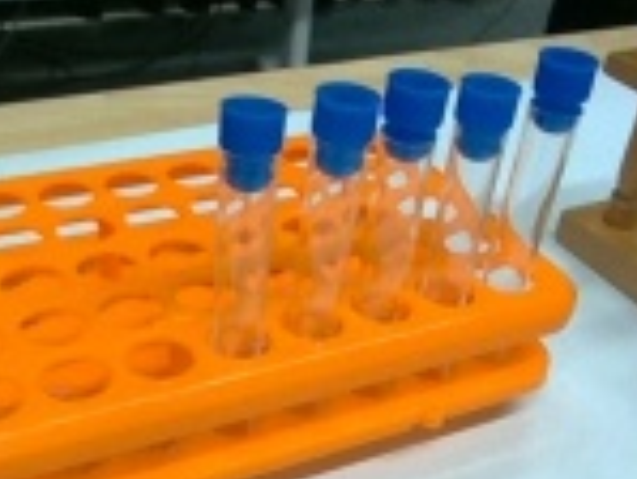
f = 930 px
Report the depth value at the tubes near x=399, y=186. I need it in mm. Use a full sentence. The scene depth at the tubes near x=399, y=186 is 246 mm.
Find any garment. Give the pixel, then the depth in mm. The camera can't see the garment from here.
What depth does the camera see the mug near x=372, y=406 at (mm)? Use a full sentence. There isn't a mug in this view.
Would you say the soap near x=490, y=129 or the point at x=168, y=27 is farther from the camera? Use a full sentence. This photo doesn't show any soap.
